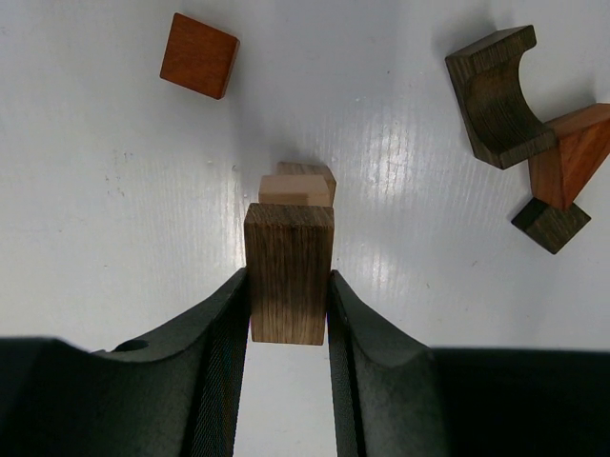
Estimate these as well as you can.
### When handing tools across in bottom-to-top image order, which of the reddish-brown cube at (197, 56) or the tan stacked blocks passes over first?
The tan stacked blocks

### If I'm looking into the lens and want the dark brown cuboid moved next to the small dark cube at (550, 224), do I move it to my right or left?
Left

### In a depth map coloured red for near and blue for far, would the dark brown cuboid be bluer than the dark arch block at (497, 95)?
No

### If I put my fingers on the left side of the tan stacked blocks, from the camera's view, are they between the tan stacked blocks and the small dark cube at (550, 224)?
No

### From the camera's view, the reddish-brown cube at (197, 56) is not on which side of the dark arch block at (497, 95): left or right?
Right

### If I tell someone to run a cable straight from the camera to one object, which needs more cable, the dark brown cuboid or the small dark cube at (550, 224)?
The small dark cube

